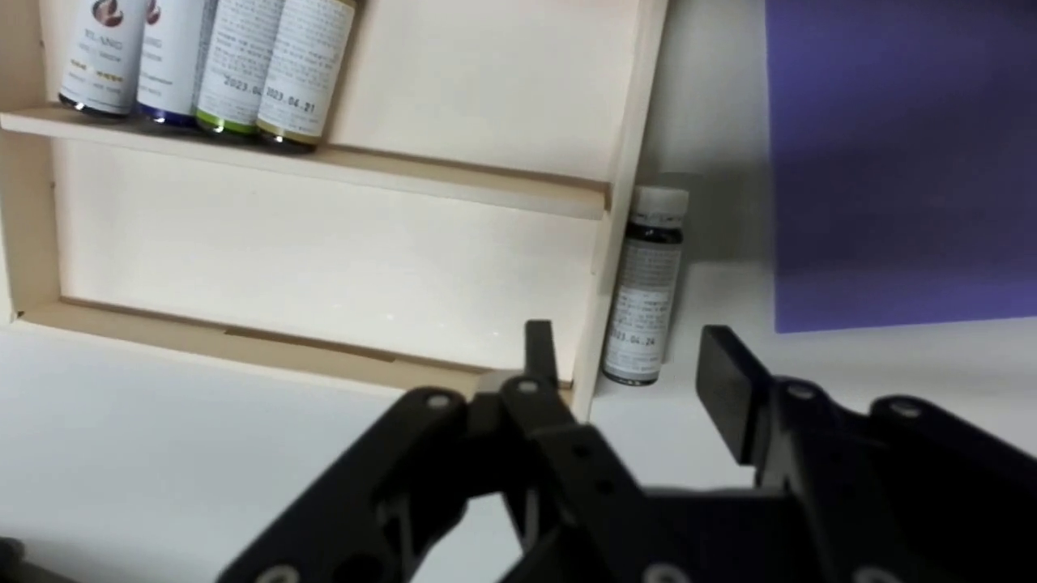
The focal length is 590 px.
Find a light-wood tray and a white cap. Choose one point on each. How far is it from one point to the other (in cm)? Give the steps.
Light-wood tray: at (636, 106), depth ≈ 20.9 cm
White cap: at (660, 203), depth ≈ 22.0 cm
Difference in the image plane ≈ 3.4 cm
Depth difference = 22.0 − 20.9 = 1.1 cm
Distance = √(difference in the image plane² + depth difference²) = √(3.4² + 1.1²) = 3.6 cm
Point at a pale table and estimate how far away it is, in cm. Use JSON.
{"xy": [163, 461], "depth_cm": 29.5}
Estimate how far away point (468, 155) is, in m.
0.24
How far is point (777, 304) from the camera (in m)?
0.24
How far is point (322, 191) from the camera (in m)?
0.25
